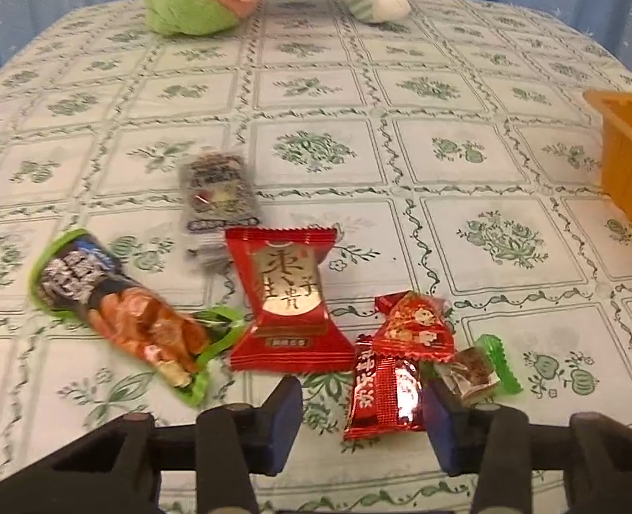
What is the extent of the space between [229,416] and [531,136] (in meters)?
0.32

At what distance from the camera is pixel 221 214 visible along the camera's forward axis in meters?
0.22

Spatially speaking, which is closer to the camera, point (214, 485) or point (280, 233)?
point (214, 485)

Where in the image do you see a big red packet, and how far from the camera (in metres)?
(286, 301), 0.178 metres

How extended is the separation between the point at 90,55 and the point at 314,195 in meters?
0.34

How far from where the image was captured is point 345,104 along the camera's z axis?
333mm

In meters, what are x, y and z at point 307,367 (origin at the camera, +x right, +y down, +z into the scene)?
(-0.004, 0.044, 0.182)

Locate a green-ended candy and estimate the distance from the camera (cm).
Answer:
(481, 372), 17.1 cm

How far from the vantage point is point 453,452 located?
92mm

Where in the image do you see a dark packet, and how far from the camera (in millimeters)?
(218, 189), 235 millimeters

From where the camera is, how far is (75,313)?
0.19 metres

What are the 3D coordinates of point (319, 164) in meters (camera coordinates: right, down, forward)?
(0.001, -0.058, 0.286)

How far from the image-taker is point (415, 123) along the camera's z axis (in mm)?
320

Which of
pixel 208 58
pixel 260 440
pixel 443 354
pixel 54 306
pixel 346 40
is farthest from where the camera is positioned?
pixel 346 40

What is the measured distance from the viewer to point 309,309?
17.8cm

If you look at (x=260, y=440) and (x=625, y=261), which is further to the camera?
(x=625, y=261)

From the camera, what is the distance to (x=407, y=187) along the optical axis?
0.27 m

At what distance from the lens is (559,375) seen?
0.18 metres

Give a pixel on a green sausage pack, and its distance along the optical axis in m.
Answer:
(124, 310), 0.176 m

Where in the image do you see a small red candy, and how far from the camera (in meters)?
[385, 394], 0.164 meters

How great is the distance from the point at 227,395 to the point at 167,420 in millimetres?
27

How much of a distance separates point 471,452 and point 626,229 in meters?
0.24
